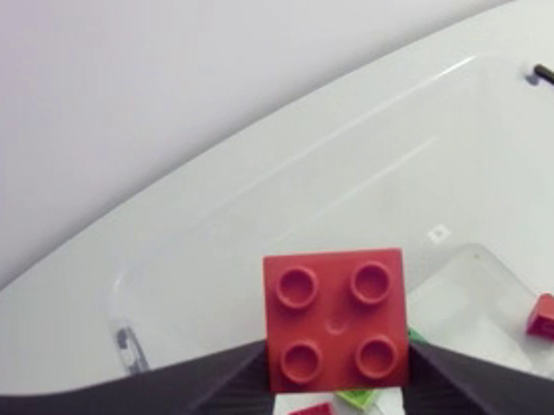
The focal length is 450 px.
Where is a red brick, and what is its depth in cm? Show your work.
Position in the image: (339, 320)
Endpoints: (266, 324), (406, 318)
Apparent size = √((406 - 266)² + (324 - 318)²) = 140 px
Real size ≈ 3.2 cm
Distance = focal length × real size / apparent size = 450 × 3.2 / 140 = 10.3 cm
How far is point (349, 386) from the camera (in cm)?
9.8
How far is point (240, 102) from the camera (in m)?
0.525
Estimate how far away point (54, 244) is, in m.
0.489
